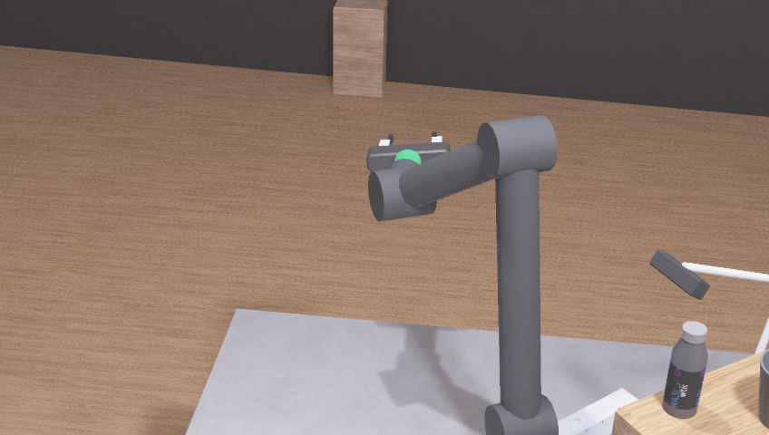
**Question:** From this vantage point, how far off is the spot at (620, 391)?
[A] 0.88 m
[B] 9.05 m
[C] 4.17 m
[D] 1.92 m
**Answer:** [D] 1.92 m

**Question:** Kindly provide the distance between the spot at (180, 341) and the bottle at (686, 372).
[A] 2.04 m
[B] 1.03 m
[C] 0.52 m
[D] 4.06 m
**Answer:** [A] 2.04 m

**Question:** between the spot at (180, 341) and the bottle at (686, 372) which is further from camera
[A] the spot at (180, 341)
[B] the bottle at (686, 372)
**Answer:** [A] the spot at (180, 341)

